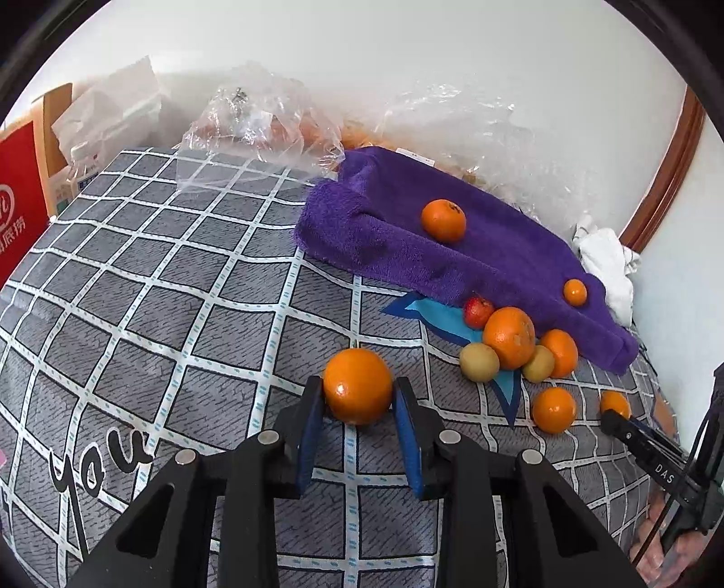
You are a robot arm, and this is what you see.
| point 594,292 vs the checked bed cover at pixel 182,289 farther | point 594,292 |
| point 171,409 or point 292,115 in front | point 171,409 |
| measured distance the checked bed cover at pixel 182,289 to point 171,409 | 7 cm |
